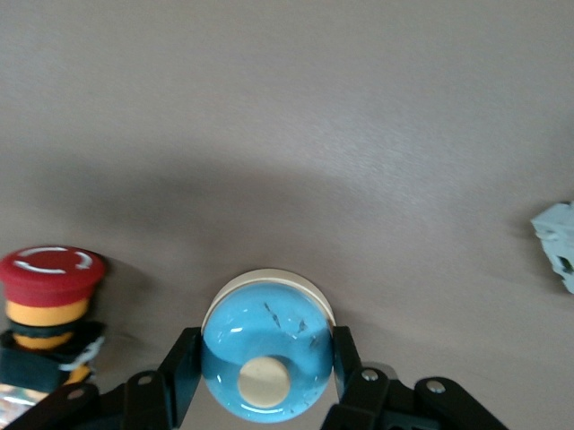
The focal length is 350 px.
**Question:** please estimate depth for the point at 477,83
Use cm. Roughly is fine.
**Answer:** The camera is 16 cm from the point at 477,83.

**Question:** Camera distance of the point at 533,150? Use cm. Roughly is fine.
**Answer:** It's about 16 cm away.

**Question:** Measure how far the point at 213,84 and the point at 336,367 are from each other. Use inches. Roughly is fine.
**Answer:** Best guess: 5 in.

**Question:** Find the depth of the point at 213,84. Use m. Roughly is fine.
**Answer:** It's about 0.16 m away.

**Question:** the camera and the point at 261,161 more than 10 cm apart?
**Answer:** yes

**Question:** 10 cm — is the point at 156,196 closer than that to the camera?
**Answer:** no

